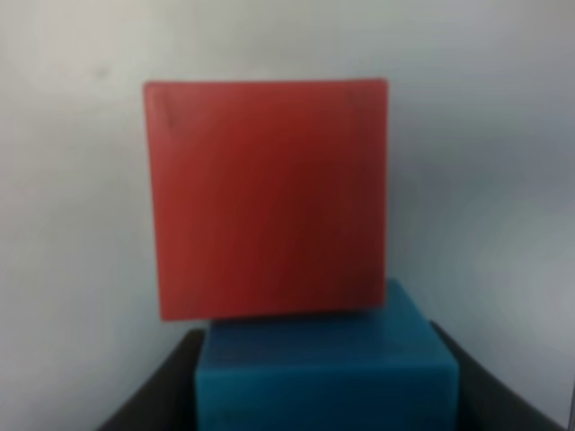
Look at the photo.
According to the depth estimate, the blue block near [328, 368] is 9.0 cm from the camera.
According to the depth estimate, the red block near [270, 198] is 9.7 cm from the camera.
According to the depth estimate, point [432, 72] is 13.4 cm from the camera.
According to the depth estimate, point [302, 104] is 9.4 cm from the camera.
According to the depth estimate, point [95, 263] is 12.8 cm from the camera.
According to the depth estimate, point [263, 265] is 9.8 cm from the camera.
